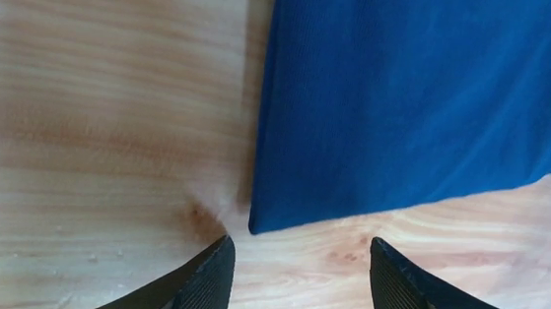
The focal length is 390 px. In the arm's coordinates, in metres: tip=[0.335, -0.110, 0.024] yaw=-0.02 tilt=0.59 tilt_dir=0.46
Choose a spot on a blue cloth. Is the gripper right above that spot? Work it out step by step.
Blue cloth: pixel (427, 81)
Where the gripper would land: (279, 226)
Offset right in the picture ≈ 0.059 m
Offset up in the picture ≈ 0.055 m
Picture right, in the arm's axes = (cos(yaw), sin(yaw)) = (cos(-0.02), sin(-0.02)) = (1.000, -0.020)
Picture up, in the arm's axes = (-sin(yaw), cos(yaw)) = (0.020, 1.000)
Move = offset right × picture right + offset up × picture up = 0.059 × (1.000, -0.020) + 0.055 × (0.020, 1.000) = (0.060, 0.054) m
Target = tip + move = (0.335, -0.110) + (0.060, 0.054) = (0.395, -0.056) m
Distance to move = √(0.060² + 0.054²) = 0.081 m
Lined up (within 0.02 m)? 0.081 ≥ 0.02, so no
